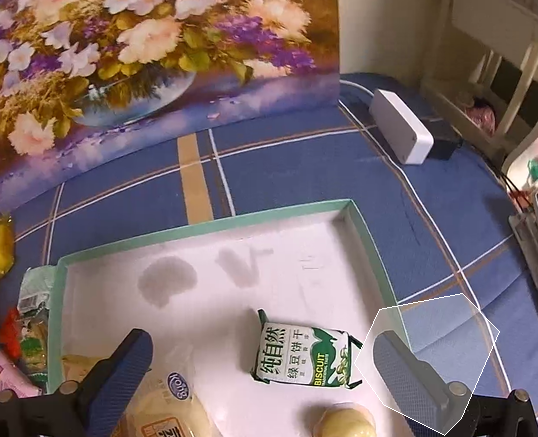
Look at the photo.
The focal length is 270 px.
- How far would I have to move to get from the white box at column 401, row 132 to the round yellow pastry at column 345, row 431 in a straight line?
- I get 32.0 cm.
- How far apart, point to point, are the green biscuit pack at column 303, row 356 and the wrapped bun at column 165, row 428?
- Close to 10.5 cm.
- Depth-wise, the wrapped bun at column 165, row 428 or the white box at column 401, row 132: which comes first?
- The wrapped bun, I think.
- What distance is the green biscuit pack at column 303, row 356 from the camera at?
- It's about 16.0 cm away.
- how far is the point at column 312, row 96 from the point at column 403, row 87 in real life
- Approximately 24.6 cm.
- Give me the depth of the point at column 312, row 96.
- 35.6 cm, roughly.
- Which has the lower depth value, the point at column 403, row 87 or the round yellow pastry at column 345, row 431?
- The round yellow pastry at column 345, row 431 is in front.
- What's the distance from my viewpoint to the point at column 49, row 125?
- 25.4 cm.
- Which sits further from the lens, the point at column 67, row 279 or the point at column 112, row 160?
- It would be the point at column 112, row 160.
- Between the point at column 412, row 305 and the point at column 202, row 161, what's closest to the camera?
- The point at column 412, row 305.
